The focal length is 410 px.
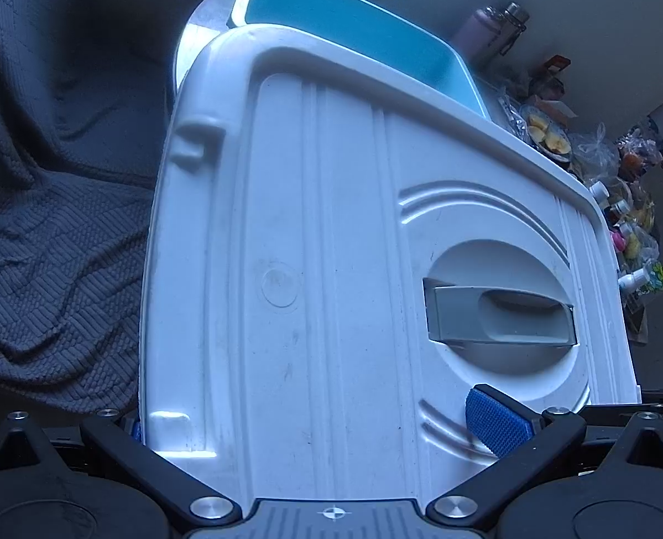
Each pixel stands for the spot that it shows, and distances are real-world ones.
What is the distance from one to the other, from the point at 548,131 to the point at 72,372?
132.7 cm

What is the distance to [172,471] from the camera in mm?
71

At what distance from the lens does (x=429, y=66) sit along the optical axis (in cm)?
63.9

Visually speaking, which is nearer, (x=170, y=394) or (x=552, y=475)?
(x=552, y=475)

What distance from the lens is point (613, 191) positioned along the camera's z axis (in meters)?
1.049

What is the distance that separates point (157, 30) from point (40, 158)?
0.502m

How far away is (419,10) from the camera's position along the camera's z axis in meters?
0.937

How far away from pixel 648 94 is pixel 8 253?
212.6cm

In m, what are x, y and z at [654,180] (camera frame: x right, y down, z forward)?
(2.216, -0.648, 2.185)

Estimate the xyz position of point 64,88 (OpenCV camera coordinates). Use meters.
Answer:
(-0.593, -0.407, 0.721)

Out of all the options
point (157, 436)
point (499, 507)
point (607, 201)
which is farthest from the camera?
point (607, 201)

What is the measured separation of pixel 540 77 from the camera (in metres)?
1.173

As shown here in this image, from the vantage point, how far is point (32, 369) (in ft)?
1.715

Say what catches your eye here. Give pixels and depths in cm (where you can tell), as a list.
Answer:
- teal bin (357, 37): 58.6 cm
- grey handle (498, 314)
- white lid (340, 259): 14.2 cm

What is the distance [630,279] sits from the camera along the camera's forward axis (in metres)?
0.834

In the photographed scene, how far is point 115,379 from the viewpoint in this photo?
591mm

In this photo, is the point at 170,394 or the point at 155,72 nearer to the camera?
the point at 170,394

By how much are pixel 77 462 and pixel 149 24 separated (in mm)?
1148
